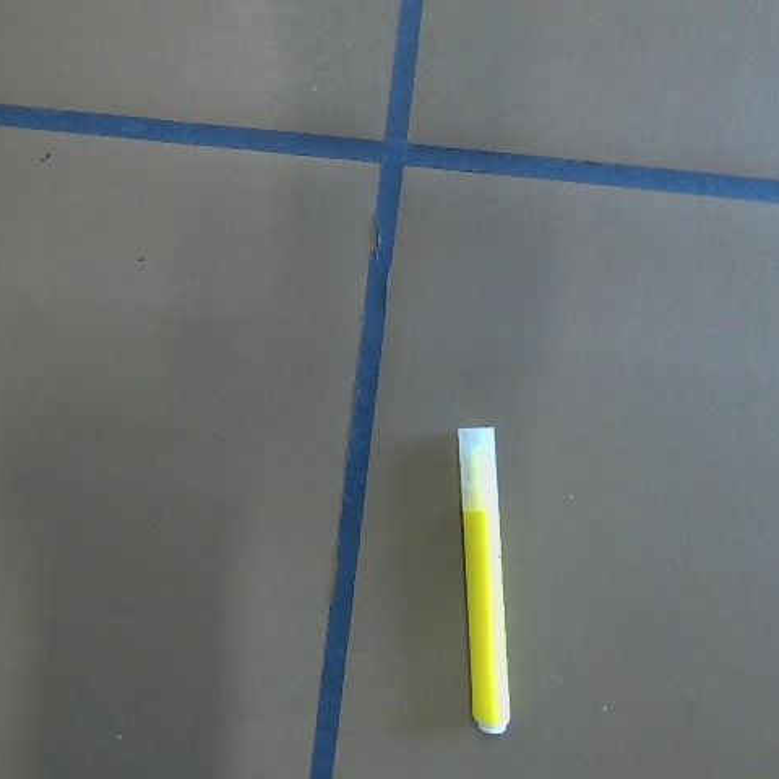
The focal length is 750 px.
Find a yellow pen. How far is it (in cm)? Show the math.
Pixel: (477, 453)
Endpoints: (476, 429), (492, 733)
Apparent size = √((492 - 476)² + (733 - 429)²) = 304 px
Physical size ≈ 13.4 cm
Depth = focal length × physical size / apparent size = 750 × 13.4 / 304 = 33.1 cm
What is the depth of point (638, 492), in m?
0.335
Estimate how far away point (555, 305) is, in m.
0.337
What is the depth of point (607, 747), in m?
0.334
